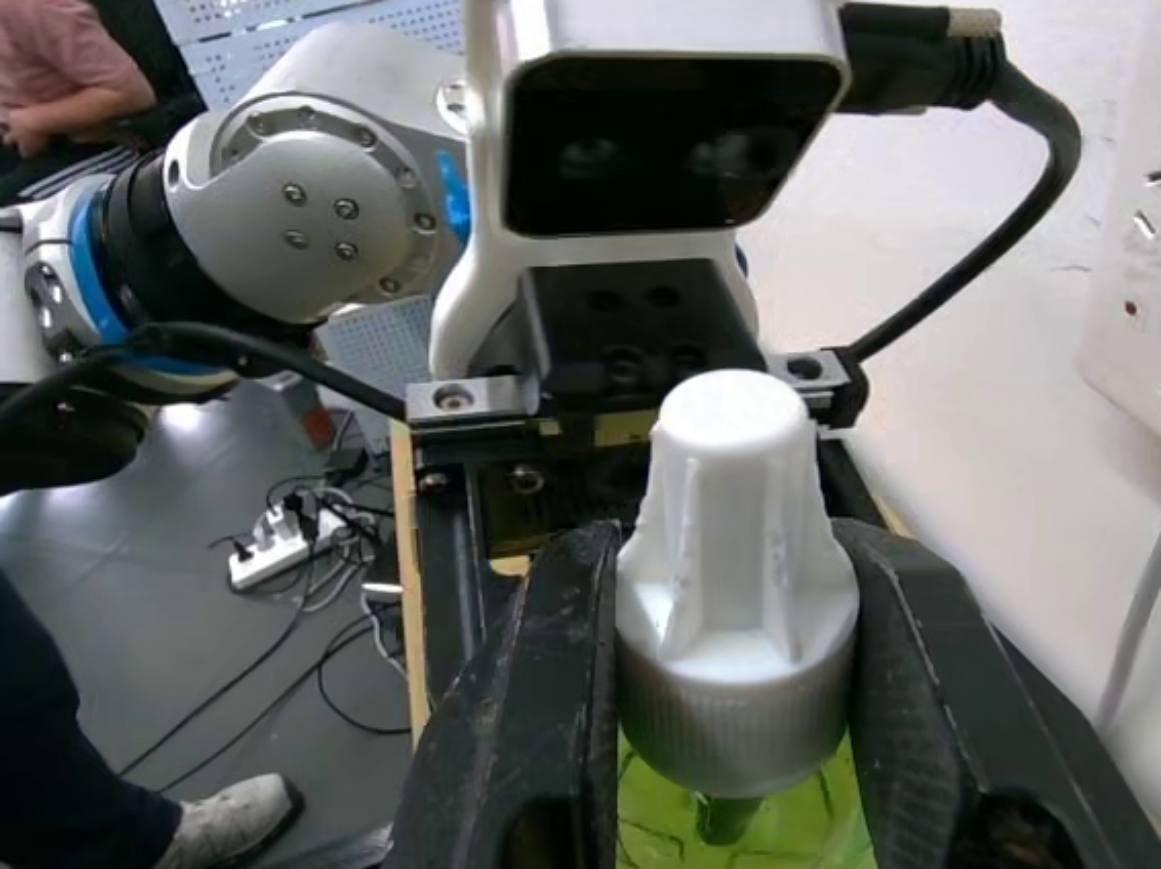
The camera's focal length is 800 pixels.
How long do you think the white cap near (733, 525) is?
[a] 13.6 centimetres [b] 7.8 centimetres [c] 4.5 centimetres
[c]
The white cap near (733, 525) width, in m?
0.024 metres
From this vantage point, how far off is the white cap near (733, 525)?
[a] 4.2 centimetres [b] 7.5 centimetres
[b]
